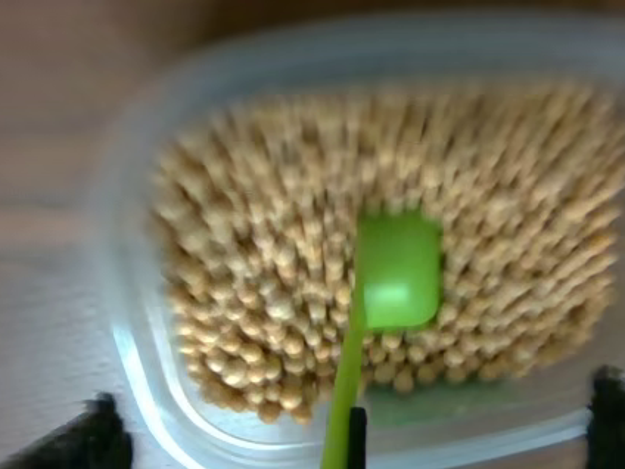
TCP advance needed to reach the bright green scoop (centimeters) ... 5.2
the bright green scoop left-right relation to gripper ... right
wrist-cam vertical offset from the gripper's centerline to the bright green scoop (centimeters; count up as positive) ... 0.4
